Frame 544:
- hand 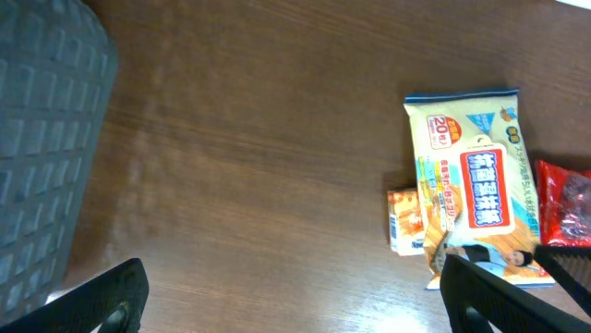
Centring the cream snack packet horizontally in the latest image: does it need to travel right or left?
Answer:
Left.
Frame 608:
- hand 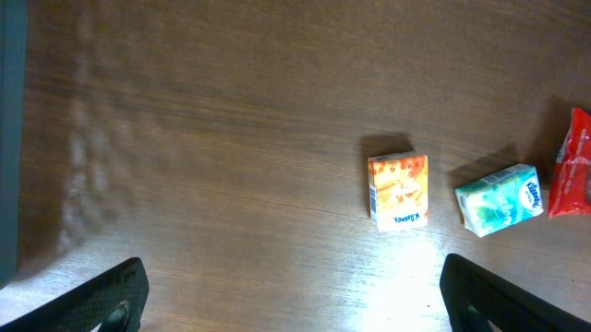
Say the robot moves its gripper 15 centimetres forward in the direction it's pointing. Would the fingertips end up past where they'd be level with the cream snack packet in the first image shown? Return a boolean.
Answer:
False
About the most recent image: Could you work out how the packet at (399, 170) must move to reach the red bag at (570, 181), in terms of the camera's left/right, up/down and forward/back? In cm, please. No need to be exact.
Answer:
19 centimetres to the right / 1 centimetre down / 2 centimetres forward.
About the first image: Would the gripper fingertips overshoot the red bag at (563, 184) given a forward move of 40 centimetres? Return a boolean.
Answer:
True
